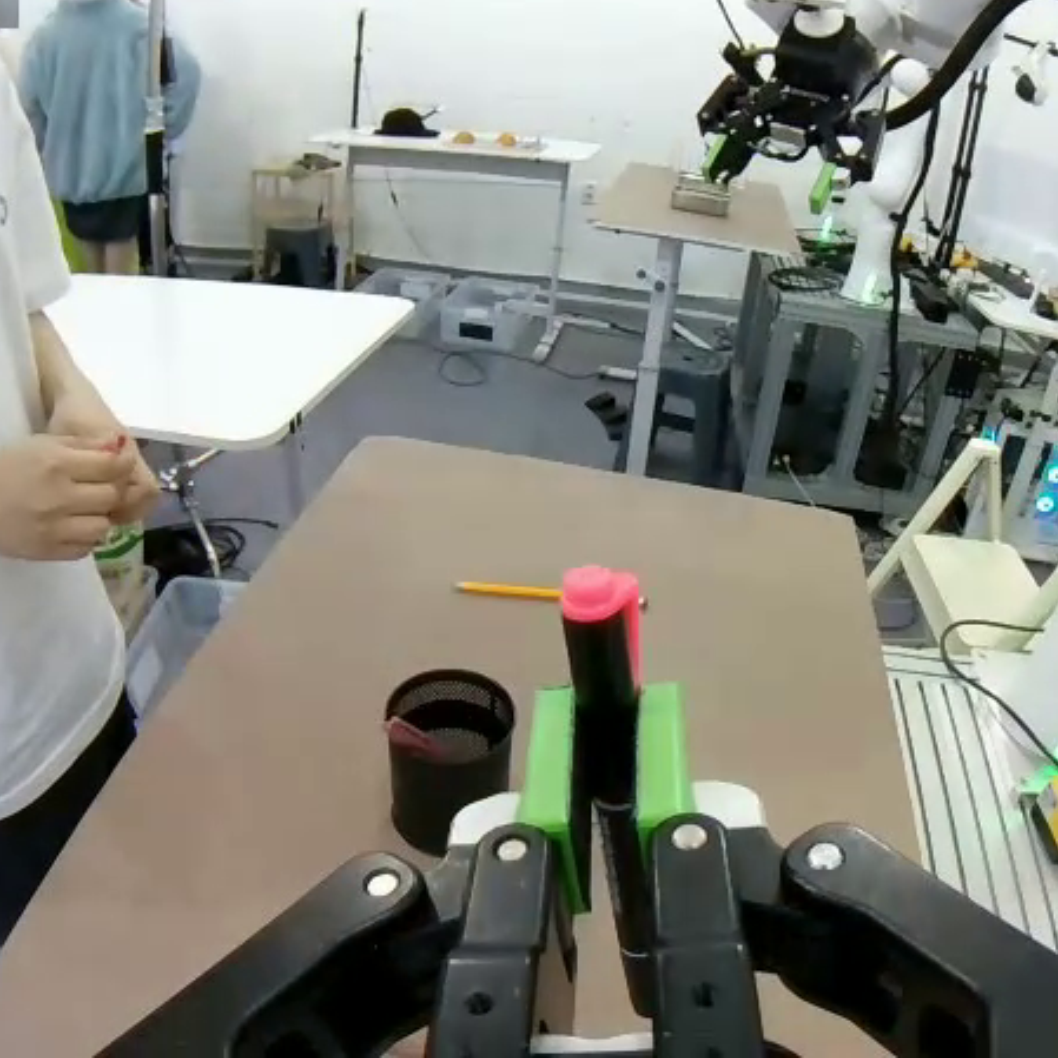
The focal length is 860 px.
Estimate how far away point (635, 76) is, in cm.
374.5
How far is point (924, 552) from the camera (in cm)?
134.9
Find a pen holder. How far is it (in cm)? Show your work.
Pixel: (451, 717)
Opposite edges: (392, 762), (507, 762)
Size in the image = 507 - 392 = 115 px
Actual size: about 7.2 cm
Depth = focal length * actual size / size in the image = 860 * 7.2 / 115 = 53.8 cm
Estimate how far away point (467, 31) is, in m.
3.672
